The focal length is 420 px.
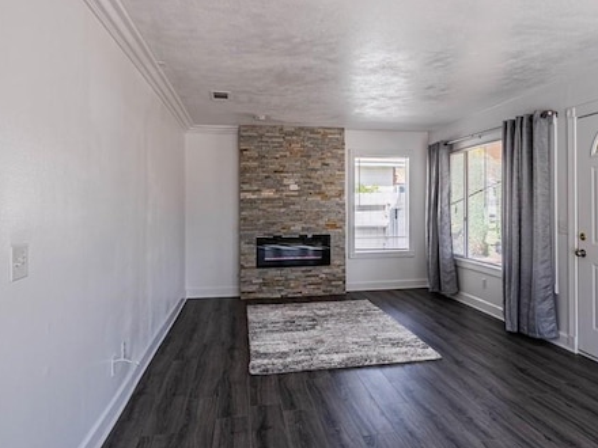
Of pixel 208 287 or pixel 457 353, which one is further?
pixel 208 287

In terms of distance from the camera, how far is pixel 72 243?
2113mm

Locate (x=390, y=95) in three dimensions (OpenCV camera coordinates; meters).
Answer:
(0.98, -1.36, 4.28)

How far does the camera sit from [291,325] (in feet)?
15.6

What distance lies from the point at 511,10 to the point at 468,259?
152 inches

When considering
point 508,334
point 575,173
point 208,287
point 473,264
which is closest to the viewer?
point 575,173

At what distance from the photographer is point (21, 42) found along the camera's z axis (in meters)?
1.59

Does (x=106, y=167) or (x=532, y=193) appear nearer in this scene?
(x=106, y=167)

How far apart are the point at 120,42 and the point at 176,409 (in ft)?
7.96

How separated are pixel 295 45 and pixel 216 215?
3826 millimetres

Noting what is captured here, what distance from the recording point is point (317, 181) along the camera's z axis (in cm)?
631

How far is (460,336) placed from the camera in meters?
4.26

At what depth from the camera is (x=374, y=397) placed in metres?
3.01

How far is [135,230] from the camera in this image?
330 centimetres

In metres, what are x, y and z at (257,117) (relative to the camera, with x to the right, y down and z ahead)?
(-0.53, -1.41, 5.51)

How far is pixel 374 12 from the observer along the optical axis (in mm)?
2419

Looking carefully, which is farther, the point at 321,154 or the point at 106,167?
the point at 321,154

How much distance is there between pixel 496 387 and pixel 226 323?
9.81 feet

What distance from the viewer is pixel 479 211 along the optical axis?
538 centimetres

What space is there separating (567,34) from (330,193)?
404 cm

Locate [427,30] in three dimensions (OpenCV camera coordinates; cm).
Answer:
(85, -129, 264)

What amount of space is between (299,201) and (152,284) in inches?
111

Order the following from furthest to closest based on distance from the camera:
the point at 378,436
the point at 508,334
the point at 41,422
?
the point at 508,334, the point at 378,436, the point at 41,422
